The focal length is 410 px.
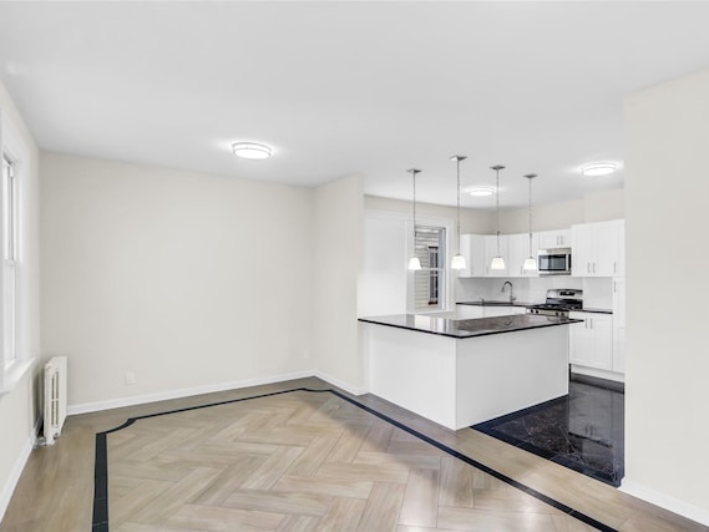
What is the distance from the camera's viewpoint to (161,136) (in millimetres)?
3572

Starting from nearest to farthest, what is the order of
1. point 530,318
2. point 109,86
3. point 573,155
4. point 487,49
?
point 487,49
point 109,86
point 573,155
point 530,318

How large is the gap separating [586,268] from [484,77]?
4.22 meters

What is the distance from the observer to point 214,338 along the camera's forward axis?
4932 millimetres

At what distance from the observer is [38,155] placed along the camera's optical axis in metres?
3.94

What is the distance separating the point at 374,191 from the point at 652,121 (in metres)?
3.64

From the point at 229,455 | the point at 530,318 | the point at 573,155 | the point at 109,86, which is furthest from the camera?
the point at 530,318

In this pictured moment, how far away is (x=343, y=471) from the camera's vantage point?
9.70 ft

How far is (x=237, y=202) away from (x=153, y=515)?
3450mm

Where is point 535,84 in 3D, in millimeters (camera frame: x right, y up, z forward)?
(1119, 1124, 2506)

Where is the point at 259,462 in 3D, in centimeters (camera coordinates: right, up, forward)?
(-71, -148, 311)

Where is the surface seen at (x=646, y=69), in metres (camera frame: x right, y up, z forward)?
(1.66, 1.12, 2.28)

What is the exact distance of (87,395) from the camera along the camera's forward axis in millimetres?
4235

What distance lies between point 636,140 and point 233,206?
4.10m

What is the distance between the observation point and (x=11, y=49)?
2.22 meters

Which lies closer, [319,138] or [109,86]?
[109,86]

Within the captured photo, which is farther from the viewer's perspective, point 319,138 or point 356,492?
point 319,138

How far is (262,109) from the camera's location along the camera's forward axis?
116 inches

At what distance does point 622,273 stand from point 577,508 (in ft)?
12.4

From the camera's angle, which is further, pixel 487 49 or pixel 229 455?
pixel 229 455

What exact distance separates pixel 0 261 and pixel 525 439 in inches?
154

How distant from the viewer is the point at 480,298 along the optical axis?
7.58 meters

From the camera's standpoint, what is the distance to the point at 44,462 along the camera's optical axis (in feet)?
10.3
